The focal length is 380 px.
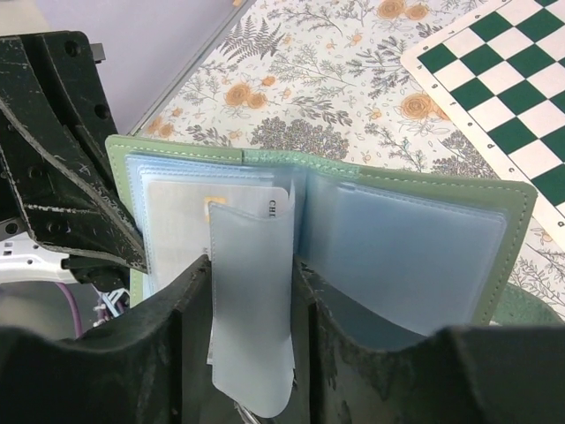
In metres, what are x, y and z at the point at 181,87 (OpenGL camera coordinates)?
(-0.187, 0.230, -0.692)

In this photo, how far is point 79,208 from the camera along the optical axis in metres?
0.175

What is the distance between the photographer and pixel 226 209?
0.130 metres

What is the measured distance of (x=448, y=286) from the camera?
0.444 ft

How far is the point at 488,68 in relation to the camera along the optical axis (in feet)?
1.635

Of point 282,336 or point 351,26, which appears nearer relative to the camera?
point 282,336

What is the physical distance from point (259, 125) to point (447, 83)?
261mm

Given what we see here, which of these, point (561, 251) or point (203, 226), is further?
point (561, 251)

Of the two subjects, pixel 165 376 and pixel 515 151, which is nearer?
pixel 165 376

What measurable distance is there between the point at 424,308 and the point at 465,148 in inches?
15.22

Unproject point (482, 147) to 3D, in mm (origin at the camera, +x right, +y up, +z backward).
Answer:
(233, 76, -466)

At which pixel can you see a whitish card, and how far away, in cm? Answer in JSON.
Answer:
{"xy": [263, 199], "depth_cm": 13.4}

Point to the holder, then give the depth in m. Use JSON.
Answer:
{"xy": [413, 248], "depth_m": 0.133}

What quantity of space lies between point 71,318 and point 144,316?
0.597 metres

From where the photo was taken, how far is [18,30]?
0.583ft

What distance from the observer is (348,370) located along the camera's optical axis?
0.059 meters

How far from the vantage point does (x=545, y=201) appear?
42.4cm

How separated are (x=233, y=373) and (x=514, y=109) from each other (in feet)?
1.544

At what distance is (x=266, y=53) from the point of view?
2.094 feet

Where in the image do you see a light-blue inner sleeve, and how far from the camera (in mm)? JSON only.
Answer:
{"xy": [248, 266], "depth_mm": 132}
